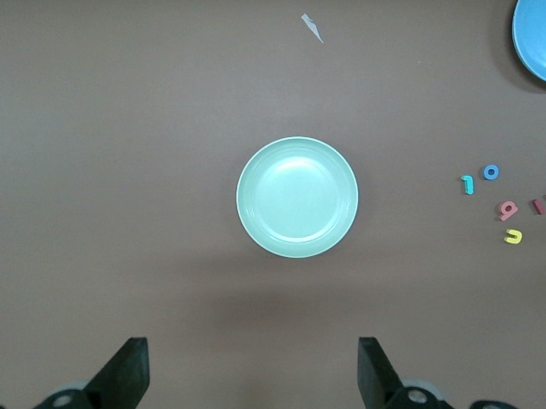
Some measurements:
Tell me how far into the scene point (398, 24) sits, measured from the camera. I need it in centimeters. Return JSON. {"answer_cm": 57.3}
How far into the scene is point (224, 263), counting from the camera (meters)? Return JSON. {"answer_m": 0.613}
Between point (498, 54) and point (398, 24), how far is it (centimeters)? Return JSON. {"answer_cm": 17.3}
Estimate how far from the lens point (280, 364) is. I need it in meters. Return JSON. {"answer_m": 0.629}
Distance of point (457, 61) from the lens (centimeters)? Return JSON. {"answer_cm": 57.7}
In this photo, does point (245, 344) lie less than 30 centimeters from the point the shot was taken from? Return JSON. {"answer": false}
